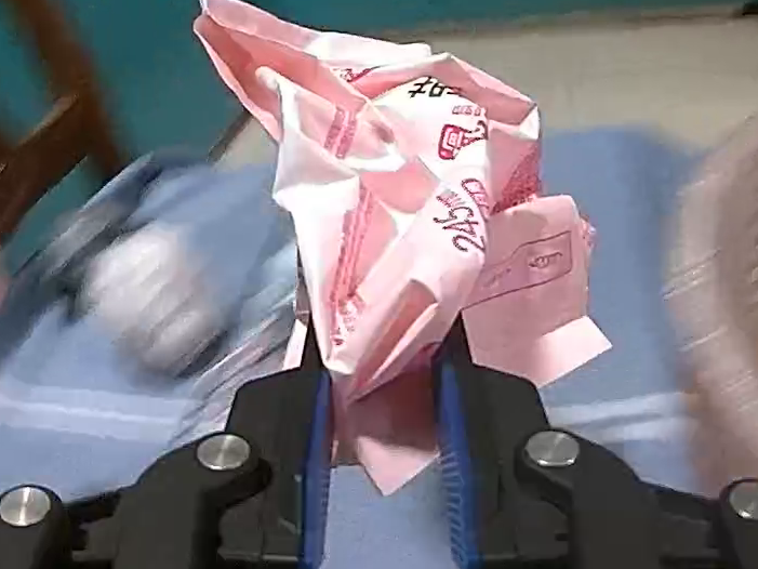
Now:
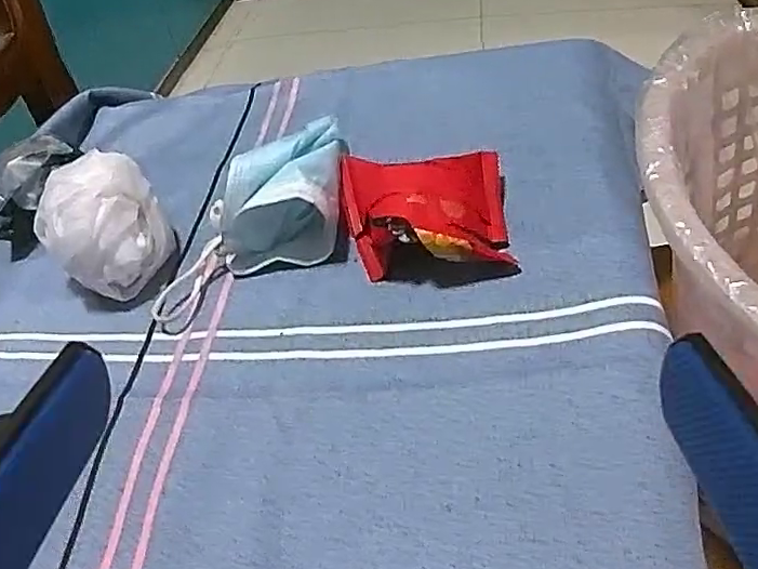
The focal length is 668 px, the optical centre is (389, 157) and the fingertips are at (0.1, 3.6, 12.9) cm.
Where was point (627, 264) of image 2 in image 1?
[667, 361]
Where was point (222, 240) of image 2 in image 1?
[273, 322]
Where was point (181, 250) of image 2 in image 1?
[229, 327]
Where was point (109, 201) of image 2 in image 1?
[160, 283]
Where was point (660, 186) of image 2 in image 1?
[699, 293]
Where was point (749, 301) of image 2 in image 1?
out of view
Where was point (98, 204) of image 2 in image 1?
[150, 285]
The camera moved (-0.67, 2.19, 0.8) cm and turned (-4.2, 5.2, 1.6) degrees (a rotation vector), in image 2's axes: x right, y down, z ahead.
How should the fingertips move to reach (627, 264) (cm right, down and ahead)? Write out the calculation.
In image 1: (667, 361)
Lens distortion: too large to triangulate
Depth ≈ 28.3 cm
Right of the camera ≈ 10.7 cm
Down from the camera ≈ 4.8 cm
Offset = (right, down, depth) - fingertips = (10.7, 4.8, 28.3) - (0.1, 3.6, 12.9) = (10.6, 1.2, 15.4) cm
Would closing now pinch that exact spot? no
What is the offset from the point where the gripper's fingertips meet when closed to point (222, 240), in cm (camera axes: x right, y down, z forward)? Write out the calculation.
In image 1: (273, 322)
Lens distortion: too large to triangulate
Depth ≈ 32.1 cm
Right of the camera ≈ -8.3 cm
Down from the camera ≈ 4.1 cm
Offset = (right, down, depth) - fingertips = (-8.3, 4.1, 32.1) - (0.1, 3.6, 12.9) = (-8.4, 0.5, 19.2) cm
Would closing now pinch that exact spot? no
